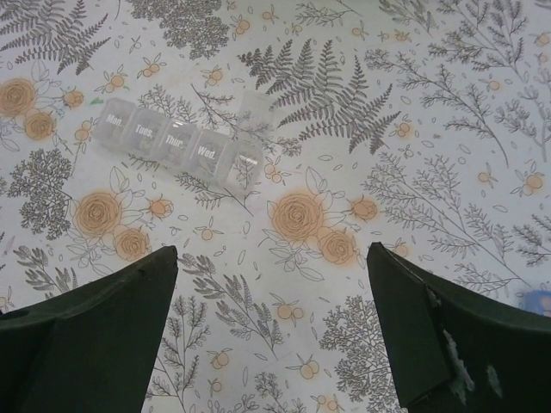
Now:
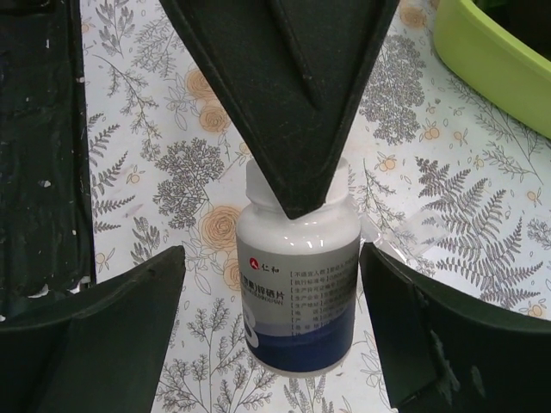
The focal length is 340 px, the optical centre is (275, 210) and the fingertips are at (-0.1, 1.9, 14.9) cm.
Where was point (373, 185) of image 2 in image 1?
[210, 102]
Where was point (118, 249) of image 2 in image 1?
[13, 285]
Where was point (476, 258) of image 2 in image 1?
[332, 113]
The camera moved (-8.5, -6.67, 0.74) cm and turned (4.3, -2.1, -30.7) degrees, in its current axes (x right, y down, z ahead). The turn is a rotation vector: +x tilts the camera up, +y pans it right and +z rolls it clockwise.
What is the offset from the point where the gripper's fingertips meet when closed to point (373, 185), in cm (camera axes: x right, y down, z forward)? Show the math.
Match in image 1: (210, 102)
Lens distortion: small
Without the rotation = (210, 102) rotated by (-4.3, 2.1, 30.7) degrees = (279, 114)
Parallax in x = 279 - 373 = -94 px
Pixels from centre = 279 - 275 = 4 px
Depth = (focal length · move right - pixels from centre · move ahead) / parallax = (340 · (-8.5) - 4 · 0.74) / (-94) = (-2890 - 2.96) / (-94) = -2892.96 / (-94) = 30.8 cm
Right of the camera = (x - centre x) · depth / focal length = (373 - 275) · 30.8 / 340 = 8.9 cm
Down from the camera = (y - centre y) · depth / focal length = (185 - 210) · 30.8 / 340 = -2.3 cm
Offset = (right, down, depth) - fingertips = (8.9, -2.3, 30.8) - (-0.1, 1.9, 14.9) = (9.0, -4.2, 15.9) cm
Between the fingers? no
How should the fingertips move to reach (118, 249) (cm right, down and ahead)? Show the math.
Match in image 1: (13, 285)
Lens distortion: small
Without the rotation = (13, 285) rotated by (-4.3, 2.1, 30.7) degrees = (23, 170)
Parallax in x = 23 - 118 = -95 px
Pixels from centre = 23 - 275 = -252 px
Depth = (focal length · move right - pixels from centre · move ahead) / parallax = (340 · (-8.5) - (-252) · 0.74) / (-95) = (-2890 - (-186.48)) / (-95) = -2703.52 / (-95) = 28.5 cm
Right of the camera ≈ -13.3 cm
Down from the camera ≈ 3.3 cm
Offset = (right, down, depth) - fingertips = (-13.3, 3.3, 28.5) - (-0.1, 1.9, 14.9) = (-13.2, 1.4, 13.6) cm
Between the fingers? no
